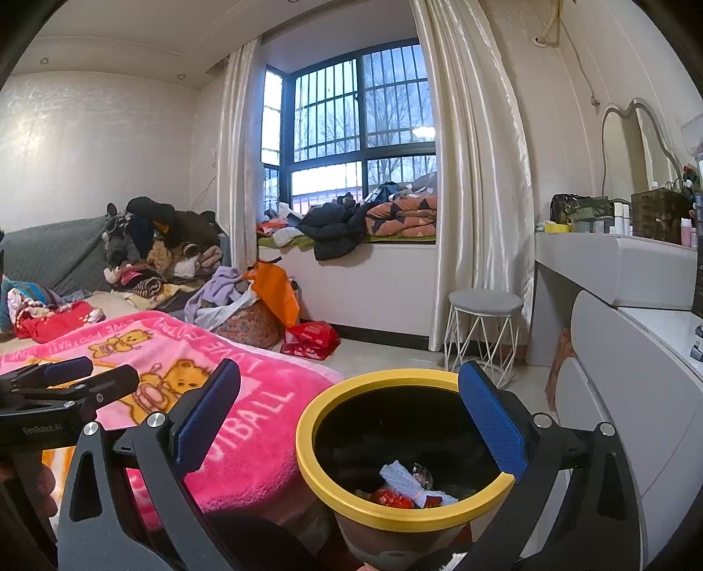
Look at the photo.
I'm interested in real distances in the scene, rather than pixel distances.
**What distance separates pixel (529, 180) from pixel (212, 392)?**
approximately 57.1 inches

**From the camera, how far is pixel (394, 210)?**
approximately 59.4 inches

**What depth would a depth sensor at the camera report for pixel (182, 134)?**
approximately 84.9 inches

**Check whether the distance from the camera to pixel (529, 180) is below 21 inches.**
no

